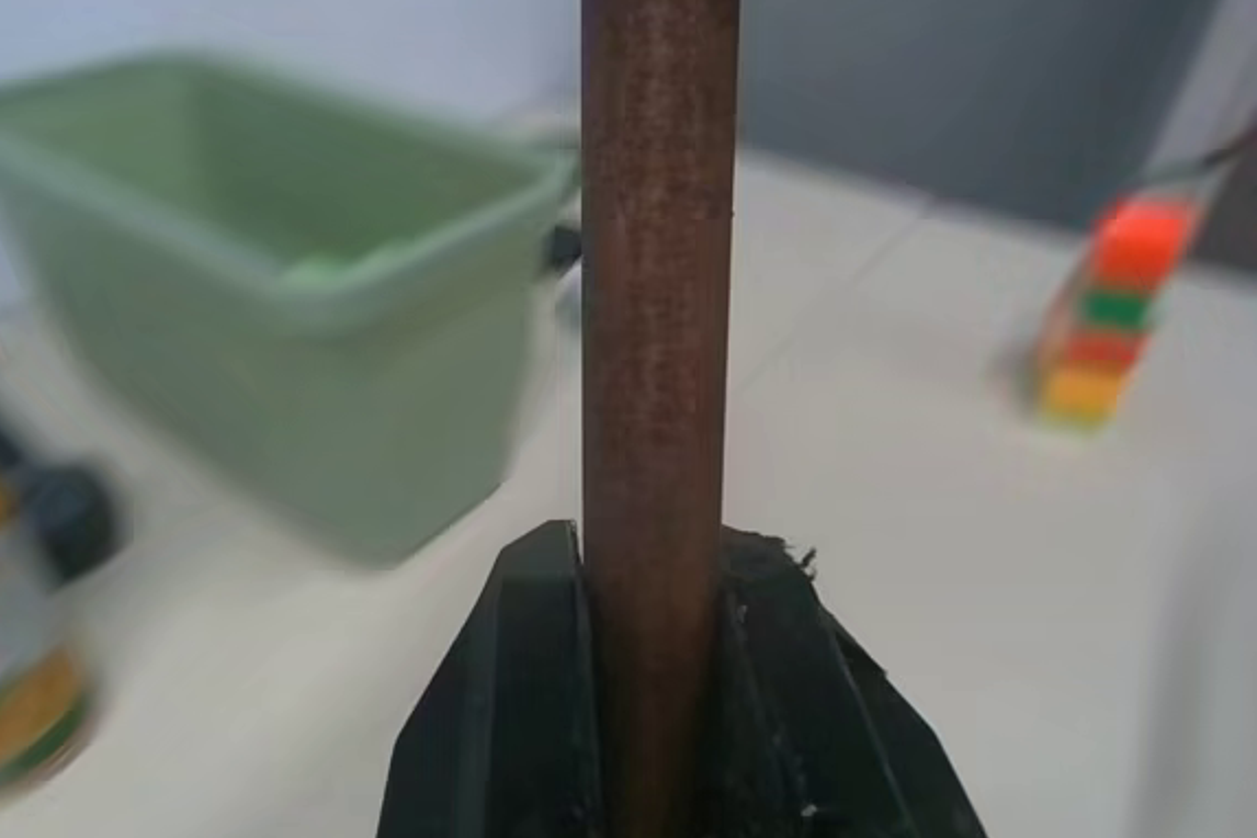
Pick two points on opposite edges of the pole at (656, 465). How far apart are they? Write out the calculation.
Real size ≈ 1.2 cm
Opposite edges: (584, 465), (720, 465)
Apparent size = 720 - 584 = 136 px
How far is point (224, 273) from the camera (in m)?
0.254
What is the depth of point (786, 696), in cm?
6.5
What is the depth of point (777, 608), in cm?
7.3
